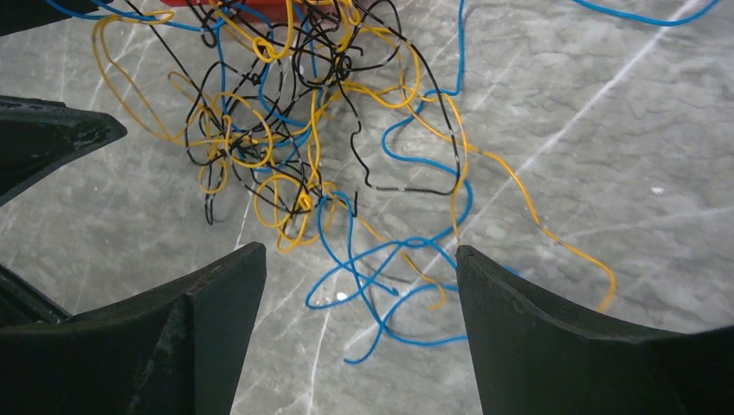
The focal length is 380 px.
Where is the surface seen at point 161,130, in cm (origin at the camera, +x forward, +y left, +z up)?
(27.7, 15.8, 5.6)

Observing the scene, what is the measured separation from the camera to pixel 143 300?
3.48 inches

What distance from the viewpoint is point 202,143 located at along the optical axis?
264 mm

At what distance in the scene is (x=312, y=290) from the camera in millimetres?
237

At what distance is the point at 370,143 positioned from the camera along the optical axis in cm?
21.9

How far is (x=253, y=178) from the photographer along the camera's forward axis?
0.25 metres

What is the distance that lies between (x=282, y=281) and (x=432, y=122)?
13.8cm

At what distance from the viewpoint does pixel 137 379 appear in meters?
0.07

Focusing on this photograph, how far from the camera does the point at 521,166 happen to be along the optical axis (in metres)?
0.19

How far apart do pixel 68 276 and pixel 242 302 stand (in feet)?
1.00

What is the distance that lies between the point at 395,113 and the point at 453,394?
161mm

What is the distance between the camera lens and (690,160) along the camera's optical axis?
16.5 cm

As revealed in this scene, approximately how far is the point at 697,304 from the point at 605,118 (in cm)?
9.3

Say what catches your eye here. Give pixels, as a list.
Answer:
- cables (286,130)

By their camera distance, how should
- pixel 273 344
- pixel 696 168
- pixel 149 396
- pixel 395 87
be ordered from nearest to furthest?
pixel 149 396, pixel 696 168, pixel 395 87, pixel 273 344

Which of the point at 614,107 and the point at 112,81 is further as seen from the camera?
the point at 112,81

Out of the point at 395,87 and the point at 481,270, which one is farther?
the point at 395,87

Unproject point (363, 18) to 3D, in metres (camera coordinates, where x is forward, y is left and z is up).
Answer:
(0.214, 0.006, 0.107)
